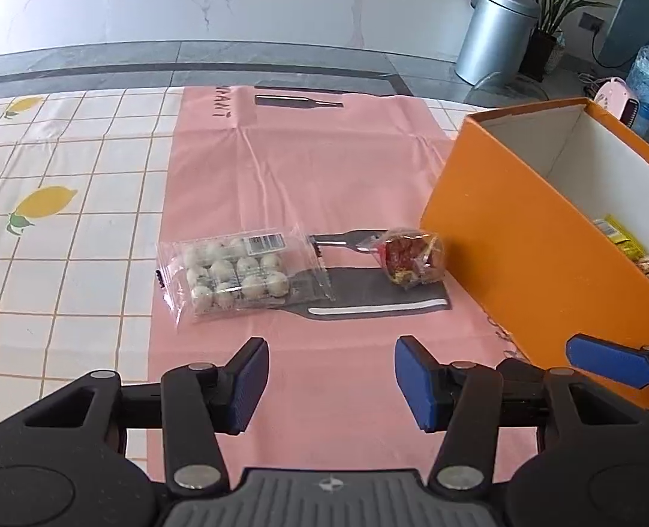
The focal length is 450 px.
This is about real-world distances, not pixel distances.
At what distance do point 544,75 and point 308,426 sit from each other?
2192mm

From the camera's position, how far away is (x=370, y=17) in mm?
1522

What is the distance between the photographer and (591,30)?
190.7 centimetres

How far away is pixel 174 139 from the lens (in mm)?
393

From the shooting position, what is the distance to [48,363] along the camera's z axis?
239 millimetres

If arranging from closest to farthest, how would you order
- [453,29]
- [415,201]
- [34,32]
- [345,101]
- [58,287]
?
1. [58,287]
2. [415,201]
3. [345,101]
4. [34,32]
5. [453,29]

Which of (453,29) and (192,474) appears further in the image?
(453,29)

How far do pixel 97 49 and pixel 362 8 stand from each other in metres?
1.009

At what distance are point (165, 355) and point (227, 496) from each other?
22.1 cm

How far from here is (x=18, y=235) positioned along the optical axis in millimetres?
296

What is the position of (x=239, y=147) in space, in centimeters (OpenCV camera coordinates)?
(-7.9, -10.7, 40.2)

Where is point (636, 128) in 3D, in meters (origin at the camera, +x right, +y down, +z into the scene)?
(1.562, -0.655, 1.761)

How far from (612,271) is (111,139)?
42.4cm

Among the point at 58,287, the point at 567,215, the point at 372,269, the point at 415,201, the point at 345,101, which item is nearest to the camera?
the point at 567,215

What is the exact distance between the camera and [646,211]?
1.195 feet

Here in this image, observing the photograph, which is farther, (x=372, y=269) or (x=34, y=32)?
(x=34, y=32)

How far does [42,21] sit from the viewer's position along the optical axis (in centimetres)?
123.0

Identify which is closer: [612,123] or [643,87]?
[612,123]

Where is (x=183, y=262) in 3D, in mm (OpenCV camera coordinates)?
(-96, 0, 294)

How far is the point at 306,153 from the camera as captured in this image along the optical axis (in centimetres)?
41.1

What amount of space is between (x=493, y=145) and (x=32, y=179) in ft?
1.251

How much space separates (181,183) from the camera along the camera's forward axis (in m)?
0.361

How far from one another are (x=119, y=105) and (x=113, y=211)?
17.2 centimetres
